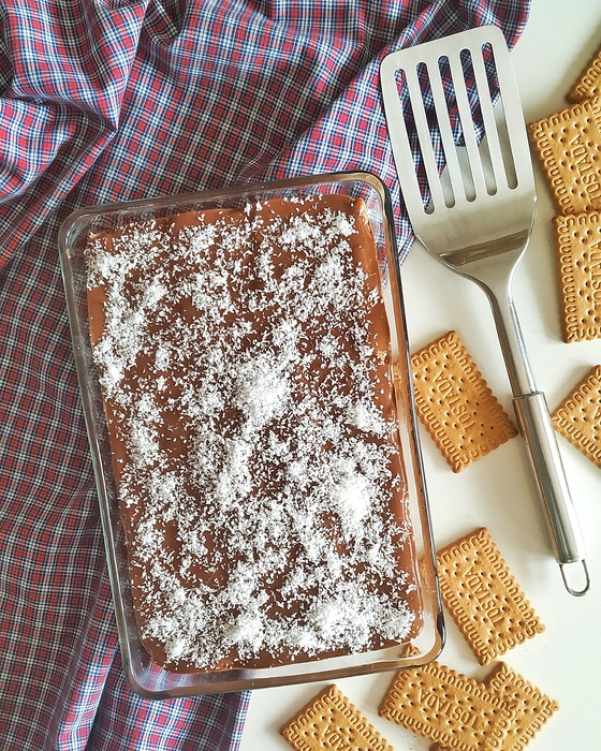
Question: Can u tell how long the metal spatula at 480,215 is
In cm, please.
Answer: about 31.1 centimeters

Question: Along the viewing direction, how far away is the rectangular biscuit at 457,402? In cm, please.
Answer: about 60.2 centimeters

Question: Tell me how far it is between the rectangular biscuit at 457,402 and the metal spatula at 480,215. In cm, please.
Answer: about 10.5 centimeters

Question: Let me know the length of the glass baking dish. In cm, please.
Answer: about 25.8 centimeters

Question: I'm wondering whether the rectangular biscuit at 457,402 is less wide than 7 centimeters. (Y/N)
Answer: Y

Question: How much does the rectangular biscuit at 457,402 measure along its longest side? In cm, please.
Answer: about 7.0 centimeters

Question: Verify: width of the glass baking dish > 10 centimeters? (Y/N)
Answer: Y

